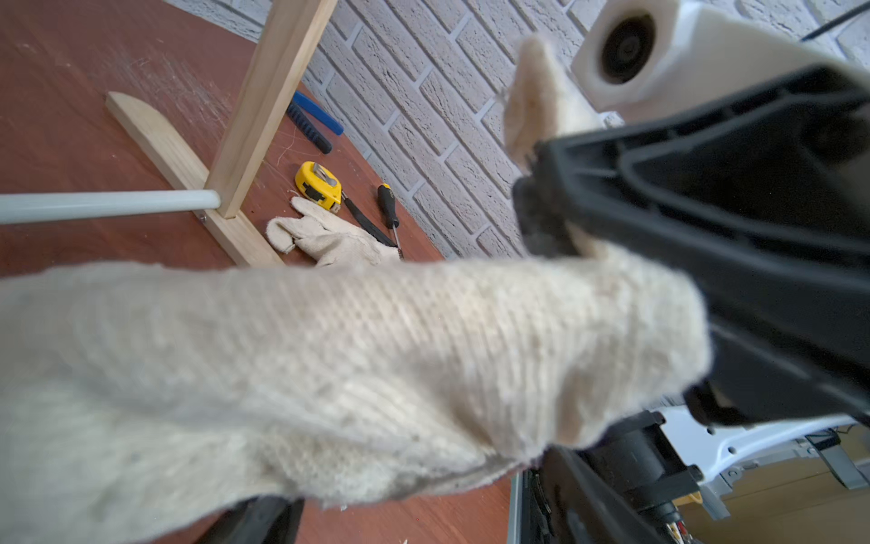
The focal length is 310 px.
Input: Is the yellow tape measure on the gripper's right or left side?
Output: left
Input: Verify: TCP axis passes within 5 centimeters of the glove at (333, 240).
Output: no
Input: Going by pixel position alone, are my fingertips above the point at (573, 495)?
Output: yes
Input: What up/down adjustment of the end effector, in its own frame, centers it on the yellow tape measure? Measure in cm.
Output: 1.8 centimeters up
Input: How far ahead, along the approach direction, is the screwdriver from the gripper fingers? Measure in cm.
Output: about 44.2 centimeters
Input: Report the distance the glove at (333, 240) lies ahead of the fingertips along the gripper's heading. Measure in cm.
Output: about 23.4 centimeters
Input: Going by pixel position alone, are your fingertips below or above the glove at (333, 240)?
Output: below
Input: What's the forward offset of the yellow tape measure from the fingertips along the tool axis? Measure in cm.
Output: about 31.0 centimeters
